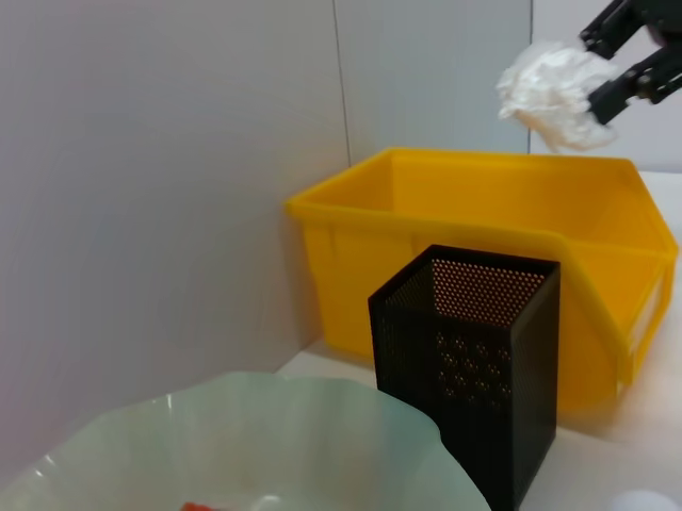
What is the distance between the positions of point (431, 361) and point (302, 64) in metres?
0.23

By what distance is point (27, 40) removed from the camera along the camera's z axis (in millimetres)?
284

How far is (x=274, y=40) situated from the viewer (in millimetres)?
412

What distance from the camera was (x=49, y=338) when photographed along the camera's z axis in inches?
12.31

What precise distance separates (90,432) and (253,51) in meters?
0.24

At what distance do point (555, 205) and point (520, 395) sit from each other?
7.89 inches

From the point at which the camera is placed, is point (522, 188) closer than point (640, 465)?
No

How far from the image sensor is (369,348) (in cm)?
45.2

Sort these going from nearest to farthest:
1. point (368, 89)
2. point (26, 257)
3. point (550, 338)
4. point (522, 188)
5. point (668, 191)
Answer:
point (26, 257) < point (550, 338) < point (522, 188) < point (368, 89) < point (668, 191)

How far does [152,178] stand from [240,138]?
71mm

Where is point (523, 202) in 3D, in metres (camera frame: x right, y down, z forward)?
(0.137, -0.040, 0.469)

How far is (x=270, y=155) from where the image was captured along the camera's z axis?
42.4 centimetres

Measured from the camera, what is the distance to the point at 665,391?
0.40 meters

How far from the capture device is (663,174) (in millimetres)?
758

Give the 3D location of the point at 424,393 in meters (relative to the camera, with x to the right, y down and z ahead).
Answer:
(0.044, 0.066, 0.315)

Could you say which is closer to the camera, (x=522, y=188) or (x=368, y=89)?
(x=522, y=188)

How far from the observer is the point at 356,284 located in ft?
1.41
